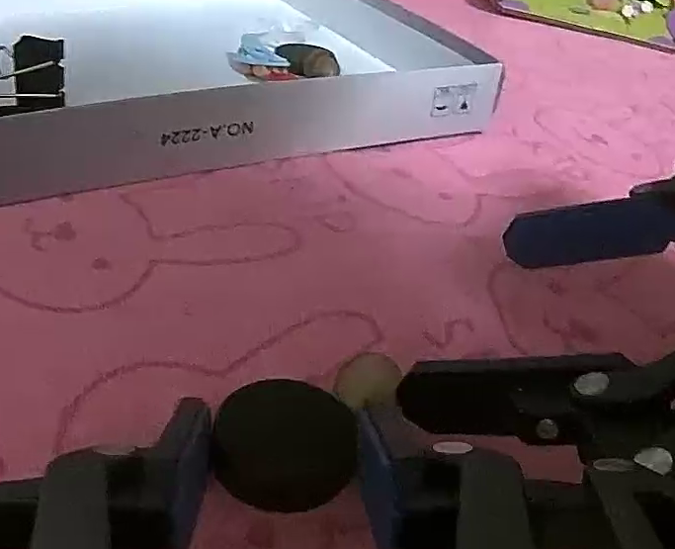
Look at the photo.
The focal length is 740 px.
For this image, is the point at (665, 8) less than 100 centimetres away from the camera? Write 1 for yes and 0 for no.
1
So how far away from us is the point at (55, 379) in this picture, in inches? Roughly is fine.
Around 7 inches.
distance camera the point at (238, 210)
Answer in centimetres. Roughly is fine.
Around 25 centimetres.
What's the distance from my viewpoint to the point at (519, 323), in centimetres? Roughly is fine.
Around 23 centimetres.
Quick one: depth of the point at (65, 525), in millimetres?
Around 77 millimetres.
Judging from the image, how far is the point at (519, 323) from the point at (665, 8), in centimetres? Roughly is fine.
Around 45 centimetres.
